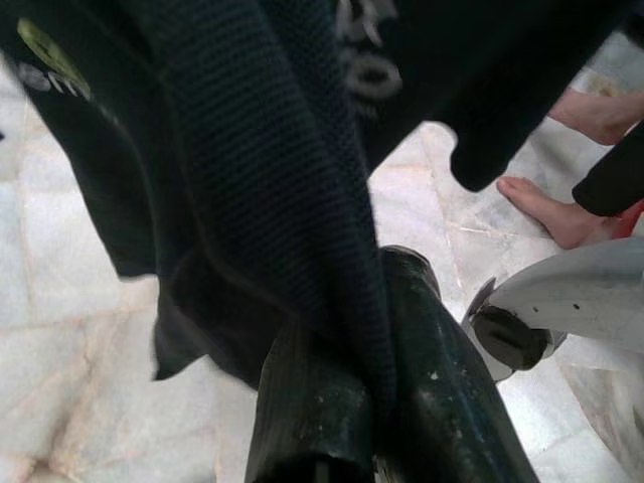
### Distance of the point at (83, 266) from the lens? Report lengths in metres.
Around 0.772 metres

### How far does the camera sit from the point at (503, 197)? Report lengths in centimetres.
Around 106.2 centimetres

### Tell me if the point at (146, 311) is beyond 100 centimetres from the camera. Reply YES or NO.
NO

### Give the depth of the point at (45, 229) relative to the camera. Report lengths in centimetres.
Around 78.6 centimetres

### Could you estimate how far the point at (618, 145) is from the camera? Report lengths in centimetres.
Around 87.0 centimetres

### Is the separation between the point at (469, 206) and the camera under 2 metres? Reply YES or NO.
YES

